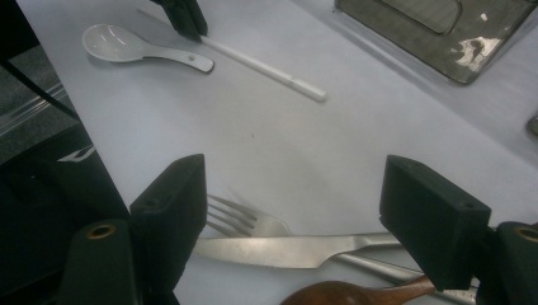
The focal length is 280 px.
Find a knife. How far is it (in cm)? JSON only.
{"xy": [300, 252], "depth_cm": 17.4}
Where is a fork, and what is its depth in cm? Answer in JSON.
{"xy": [249, 224], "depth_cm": 18.9}
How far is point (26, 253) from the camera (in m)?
0.213
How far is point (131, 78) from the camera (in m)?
0.268
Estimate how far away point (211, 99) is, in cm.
24.6
